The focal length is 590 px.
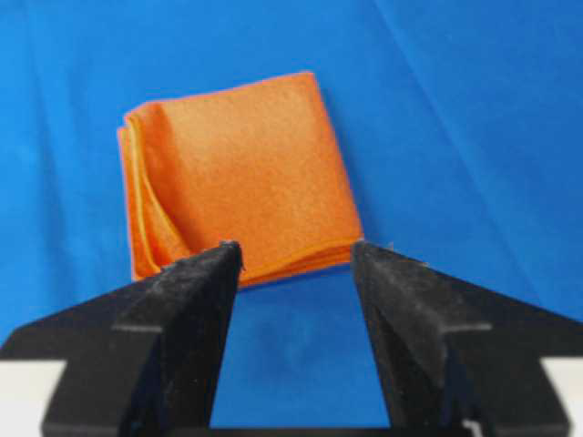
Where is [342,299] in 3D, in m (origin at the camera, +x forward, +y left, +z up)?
(0.367, -0.034, -0.045)

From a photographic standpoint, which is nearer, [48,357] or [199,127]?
[48,357]

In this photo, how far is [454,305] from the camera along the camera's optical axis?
0.105 m

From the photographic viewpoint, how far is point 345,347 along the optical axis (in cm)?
35.1

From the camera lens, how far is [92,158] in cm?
42.9

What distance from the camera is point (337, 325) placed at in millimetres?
359

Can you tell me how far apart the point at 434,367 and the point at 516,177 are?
33.2 cm

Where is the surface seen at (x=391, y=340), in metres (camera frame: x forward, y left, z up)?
(0.134, -0.023, -0.026)

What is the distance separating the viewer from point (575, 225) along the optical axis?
384 millimetres

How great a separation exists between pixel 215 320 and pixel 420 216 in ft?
0.892

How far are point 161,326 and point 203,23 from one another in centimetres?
44.4

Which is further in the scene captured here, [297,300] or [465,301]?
[297,300]

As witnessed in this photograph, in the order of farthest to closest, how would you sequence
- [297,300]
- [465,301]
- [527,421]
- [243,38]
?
[243,38] → [297,300] → [465,301] → [527,421]

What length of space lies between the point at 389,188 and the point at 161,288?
307mm

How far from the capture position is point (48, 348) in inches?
3.48

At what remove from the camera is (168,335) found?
0.101 metres

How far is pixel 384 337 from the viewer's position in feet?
0.450

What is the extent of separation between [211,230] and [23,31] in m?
0.271

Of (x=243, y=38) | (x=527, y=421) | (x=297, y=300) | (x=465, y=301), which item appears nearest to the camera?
(x=527, y=421)

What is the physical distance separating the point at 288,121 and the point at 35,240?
0.622 ft

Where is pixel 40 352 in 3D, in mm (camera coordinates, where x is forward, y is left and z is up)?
(87, 36, -18)

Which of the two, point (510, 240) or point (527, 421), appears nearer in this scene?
point (527, 421)

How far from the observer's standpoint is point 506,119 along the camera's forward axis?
0.431 m
